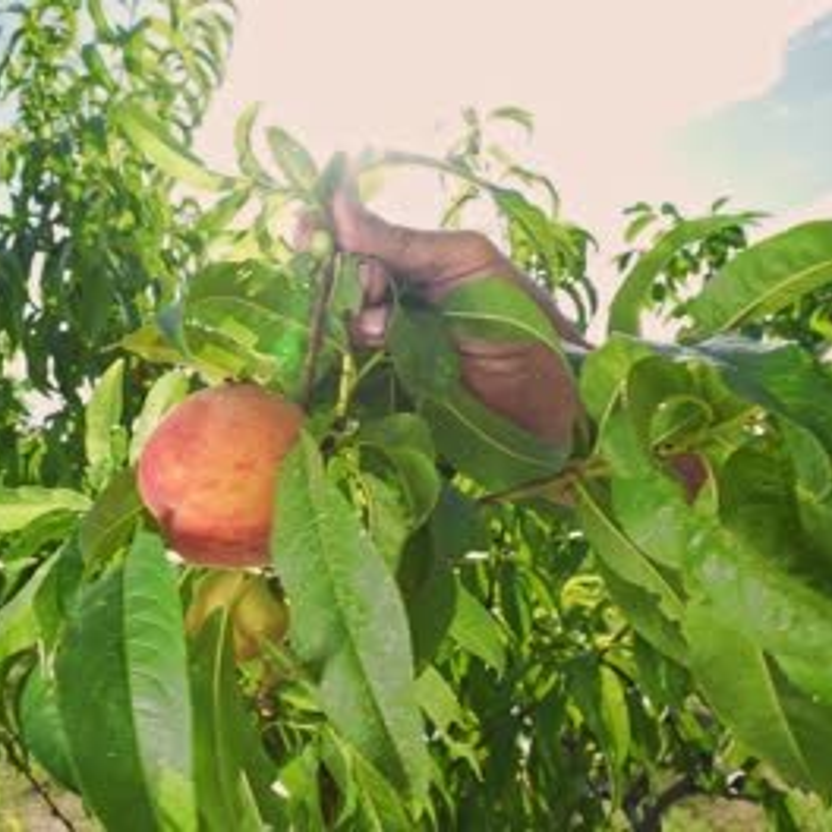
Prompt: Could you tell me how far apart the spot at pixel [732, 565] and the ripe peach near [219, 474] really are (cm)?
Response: 20.6

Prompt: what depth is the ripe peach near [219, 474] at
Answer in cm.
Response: 46.2

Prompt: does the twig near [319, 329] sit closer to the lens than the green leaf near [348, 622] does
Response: no

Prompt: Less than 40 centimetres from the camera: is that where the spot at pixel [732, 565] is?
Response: yes

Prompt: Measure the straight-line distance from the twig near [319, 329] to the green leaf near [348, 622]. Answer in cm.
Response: 12.0

